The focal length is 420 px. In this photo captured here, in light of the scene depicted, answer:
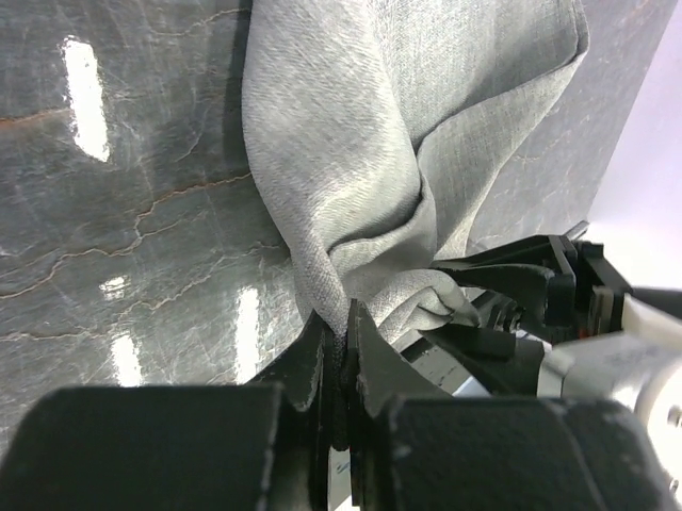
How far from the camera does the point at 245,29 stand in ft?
0.415

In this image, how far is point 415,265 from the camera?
23.0 centimetres

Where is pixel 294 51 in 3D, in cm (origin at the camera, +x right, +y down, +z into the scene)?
(-1.7, -6.6, 13.3)

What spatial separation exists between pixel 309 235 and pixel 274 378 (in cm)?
6.4

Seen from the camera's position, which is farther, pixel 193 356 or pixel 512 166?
pixel 512 166

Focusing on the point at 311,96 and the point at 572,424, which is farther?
the point at 311,96

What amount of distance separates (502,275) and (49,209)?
18.6 centimetres

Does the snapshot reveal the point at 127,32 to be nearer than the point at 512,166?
Yes

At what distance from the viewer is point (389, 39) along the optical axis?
172 mm

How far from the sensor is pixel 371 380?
7.9 cm

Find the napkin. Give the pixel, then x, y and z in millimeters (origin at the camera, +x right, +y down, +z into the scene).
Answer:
(426,117), at (41, -72, 215)

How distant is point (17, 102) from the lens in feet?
0.307

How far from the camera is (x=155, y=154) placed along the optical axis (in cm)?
12.2

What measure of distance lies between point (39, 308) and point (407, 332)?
9.68 inches

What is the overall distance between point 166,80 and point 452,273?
0.565 feet

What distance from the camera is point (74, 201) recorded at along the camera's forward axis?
11.1 cm

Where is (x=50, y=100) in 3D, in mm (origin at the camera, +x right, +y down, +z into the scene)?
(-70, -37, 98)

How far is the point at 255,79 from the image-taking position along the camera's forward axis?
0.130m
